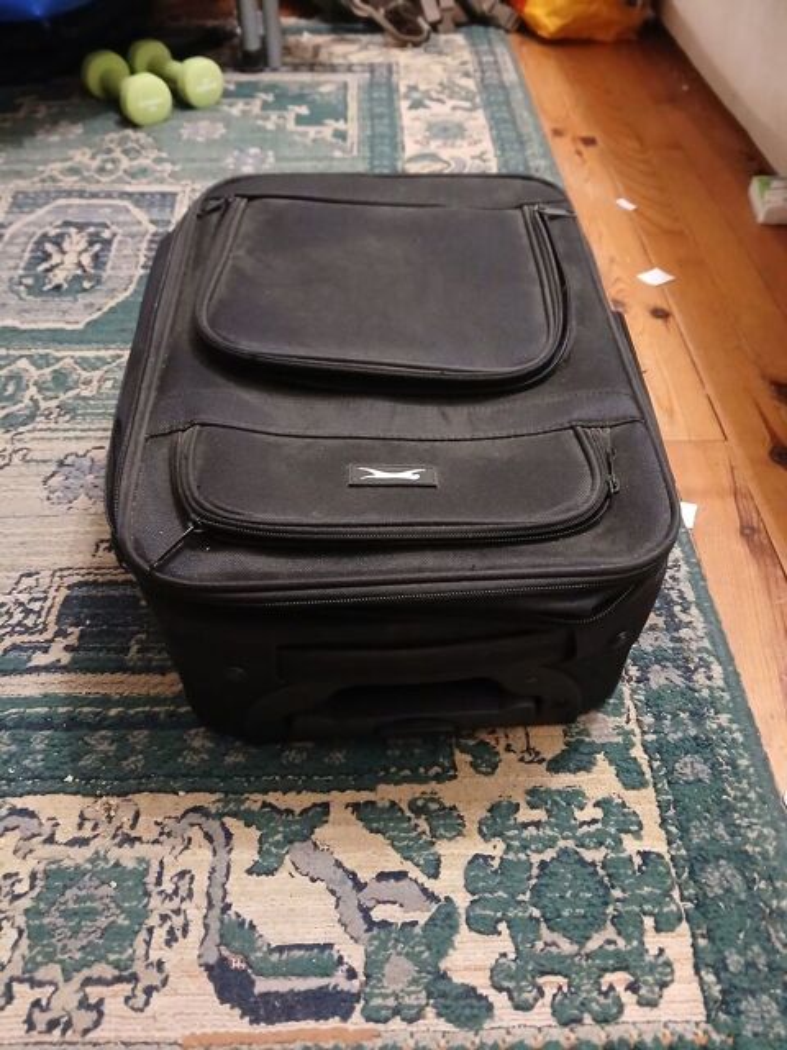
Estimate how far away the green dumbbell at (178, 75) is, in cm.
145.1
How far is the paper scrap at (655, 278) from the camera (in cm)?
107.9
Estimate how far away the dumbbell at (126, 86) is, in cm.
140.5
